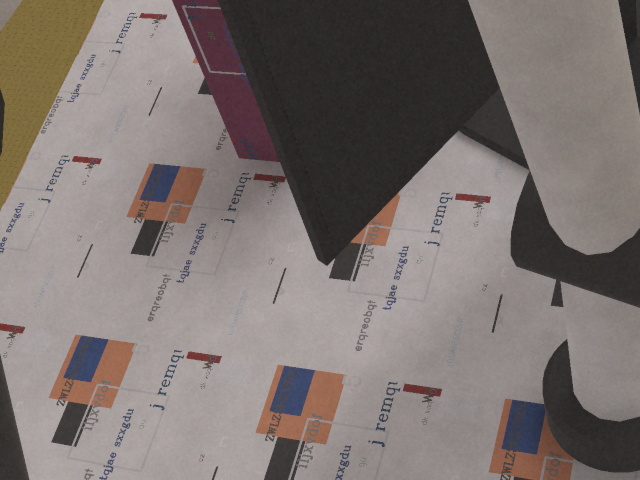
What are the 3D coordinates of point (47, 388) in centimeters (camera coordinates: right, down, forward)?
(-18.9, 10.3, 90.2)

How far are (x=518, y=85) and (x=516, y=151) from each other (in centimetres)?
43.7

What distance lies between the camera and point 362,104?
717 mm

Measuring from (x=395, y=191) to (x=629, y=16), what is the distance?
0.262 metres

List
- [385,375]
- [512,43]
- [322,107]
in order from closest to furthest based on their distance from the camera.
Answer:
[512,43] → [322,107] → [385,375]

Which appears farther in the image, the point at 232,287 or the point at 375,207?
the point at 232,287

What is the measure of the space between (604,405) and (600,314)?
0.101 metres

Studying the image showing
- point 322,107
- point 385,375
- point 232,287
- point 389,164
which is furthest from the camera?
point 232,287

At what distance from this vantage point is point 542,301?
85.7 centimetres

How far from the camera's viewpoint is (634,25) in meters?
0.945

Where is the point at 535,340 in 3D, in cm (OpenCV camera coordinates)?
(14.0, 6.5, 84.1)

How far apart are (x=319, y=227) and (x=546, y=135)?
0.249 m

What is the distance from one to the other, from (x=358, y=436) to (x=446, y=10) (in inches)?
10.87

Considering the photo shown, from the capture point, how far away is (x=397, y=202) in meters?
0.929

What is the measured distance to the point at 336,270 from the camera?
907 millimetres

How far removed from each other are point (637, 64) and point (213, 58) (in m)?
0.308

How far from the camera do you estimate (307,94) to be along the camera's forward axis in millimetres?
676

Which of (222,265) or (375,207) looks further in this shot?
(222,265)

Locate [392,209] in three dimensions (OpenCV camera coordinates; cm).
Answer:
(5.2, -2.2, 92.7)

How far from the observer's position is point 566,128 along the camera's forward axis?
0.508 metres

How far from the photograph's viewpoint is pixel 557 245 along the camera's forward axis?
0.625 m

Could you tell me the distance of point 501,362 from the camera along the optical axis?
0.837 meters

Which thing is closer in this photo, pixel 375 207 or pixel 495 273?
pixel 375 207
